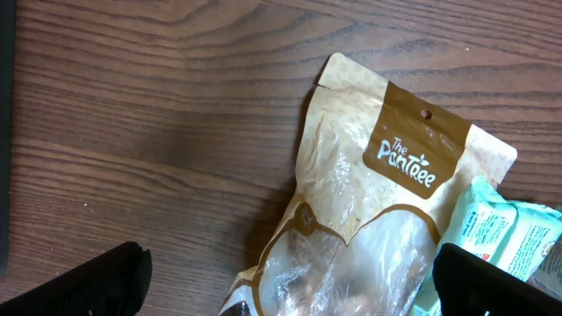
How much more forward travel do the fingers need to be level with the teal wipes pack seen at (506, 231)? Approx. 0.072 m.
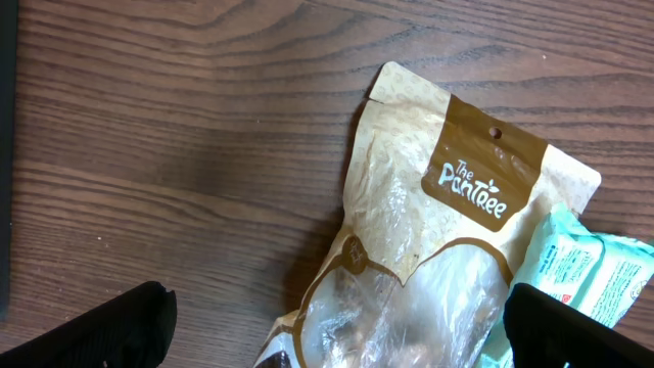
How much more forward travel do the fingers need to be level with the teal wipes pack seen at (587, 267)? Approx. 0.072 m.
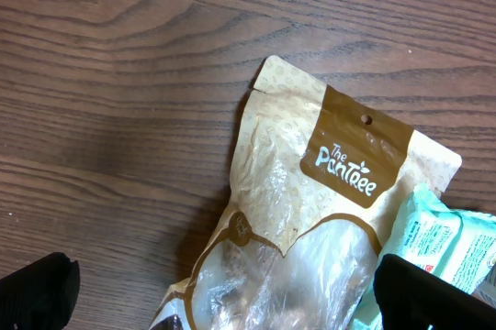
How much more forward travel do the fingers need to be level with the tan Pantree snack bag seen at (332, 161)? Approx. 0.094 m.
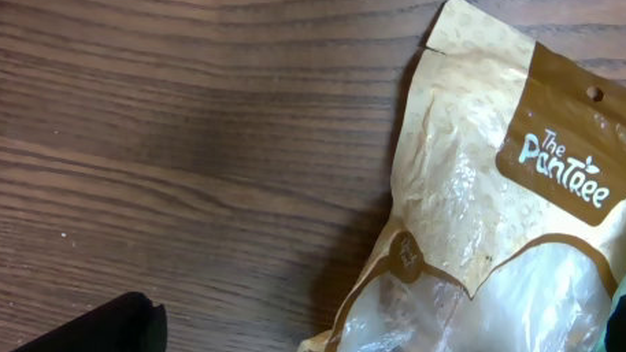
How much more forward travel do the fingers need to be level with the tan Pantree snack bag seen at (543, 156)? Approx. 0.094 m.
